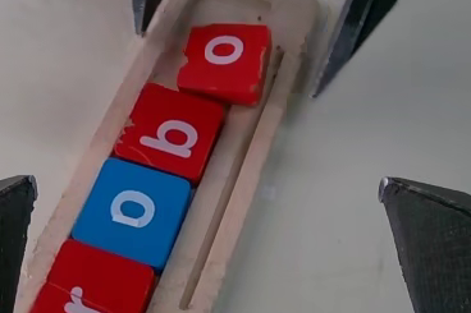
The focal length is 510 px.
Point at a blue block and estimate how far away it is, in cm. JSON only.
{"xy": [131, 217], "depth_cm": 16.1}
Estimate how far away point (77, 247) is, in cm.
15.7
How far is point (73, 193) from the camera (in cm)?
17.1
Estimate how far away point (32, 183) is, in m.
0.100
